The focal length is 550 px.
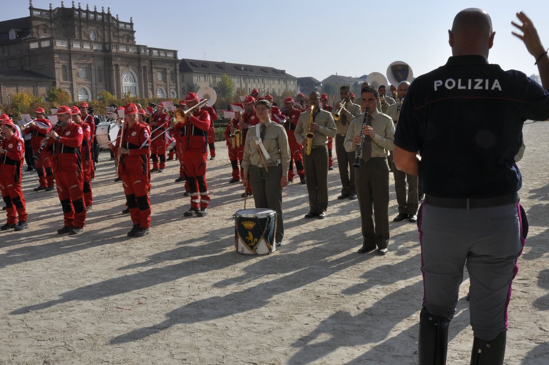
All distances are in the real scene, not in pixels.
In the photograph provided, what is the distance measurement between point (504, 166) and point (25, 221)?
31.7ft

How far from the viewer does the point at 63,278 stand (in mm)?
7090

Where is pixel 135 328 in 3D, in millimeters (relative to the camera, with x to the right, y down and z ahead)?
(-1315, 1385, 5216)

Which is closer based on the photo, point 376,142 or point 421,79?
point 421,79

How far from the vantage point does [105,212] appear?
11789 millimetres

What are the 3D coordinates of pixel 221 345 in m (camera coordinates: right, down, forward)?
(-0.46, 1.41, 4.74)

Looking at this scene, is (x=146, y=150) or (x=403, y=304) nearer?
(x=403, y=304)

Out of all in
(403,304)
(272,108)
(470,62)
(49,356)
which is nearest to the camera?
(470,62)

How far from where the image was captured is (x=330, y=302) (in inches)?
226

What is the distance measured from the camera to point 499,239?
289 cm

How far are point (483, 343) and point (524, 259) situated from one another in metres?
4.39

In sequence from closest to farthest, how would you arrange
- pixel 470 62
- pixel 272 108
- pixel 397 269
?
pixel 470 62 < pixel 397 269 < pixel 272 108

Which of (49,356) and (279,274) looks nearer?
(49,356)

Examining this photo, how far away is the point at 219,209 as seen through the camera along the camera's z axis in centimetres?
1168

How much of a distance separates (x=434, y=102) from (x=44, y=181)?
14.7m

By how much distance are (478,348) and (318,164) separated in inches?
293

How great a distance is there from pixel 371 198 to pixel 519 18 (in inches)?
182

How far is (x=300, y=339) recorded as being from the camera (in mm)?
4814

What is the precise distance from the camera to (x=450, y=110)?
289 centimetres

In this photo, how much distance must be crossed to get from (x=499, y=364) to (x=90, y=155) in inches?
454

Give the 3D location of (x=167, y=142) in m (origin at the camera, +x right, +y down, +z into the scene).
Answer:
(-3.15, -1.18, 16.18)

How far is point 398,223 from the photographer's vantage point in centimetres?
945

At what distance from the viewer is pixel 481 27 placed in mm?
2948
